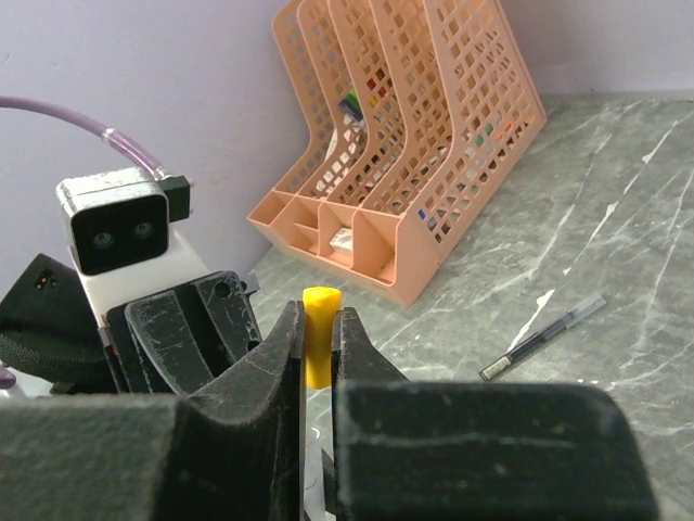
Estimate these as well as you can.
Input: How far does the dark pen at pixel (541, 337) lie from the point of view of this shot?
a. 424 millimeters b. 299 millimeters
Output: a. 424 millimeters
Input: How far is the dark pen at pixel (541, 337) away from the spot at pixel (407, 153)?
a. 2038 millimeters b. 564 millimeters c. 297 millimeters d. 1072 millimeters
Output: c. 297 millimeters
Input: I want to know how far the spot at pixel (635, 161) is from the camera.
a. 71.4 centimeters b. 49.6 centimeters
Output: b. 49.6 centimeters
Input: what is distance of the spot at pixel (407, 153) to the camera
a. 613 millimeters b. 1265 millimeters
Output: a. 613 millimeters
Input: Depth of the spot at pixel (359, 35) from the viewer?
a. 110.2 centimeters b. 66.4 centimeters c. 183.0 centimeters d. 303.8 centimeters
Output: b. 66.4 centimeters
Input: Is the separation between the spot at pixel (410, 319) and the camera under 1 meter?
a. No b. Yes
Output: b. Yes
